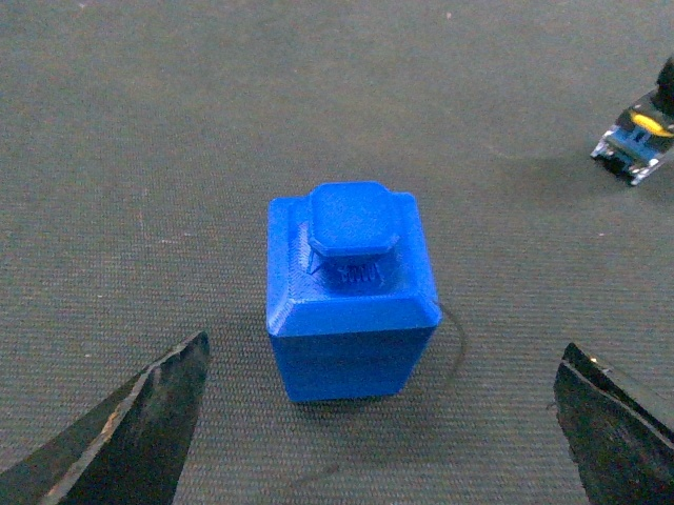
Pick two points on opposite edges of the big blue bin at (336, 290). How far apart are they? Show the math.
Actual span ≈ 4.6 cm
Edge pixels: (267, 296), (433, 283)
Span in the image = √((433 − 267)² + (296 − 283)²) = 167 px
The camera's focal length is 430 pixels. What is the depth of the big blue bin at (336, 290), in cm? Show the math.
Depth = focal length × actual span ÷ span in the image = 430 × 4.6 ÷ 167 = 11.8 cm
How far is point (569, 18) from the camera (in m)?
0.362
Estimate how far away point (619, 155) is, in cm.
24.1
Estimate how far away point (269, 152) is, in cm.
25.1
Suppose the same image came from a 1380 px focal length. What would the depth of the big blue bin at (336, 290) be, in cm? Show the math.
Depth = focal length × actual span ÷ span in the image = 1380 × 4.6 ÷ 167 = 38.0 cm
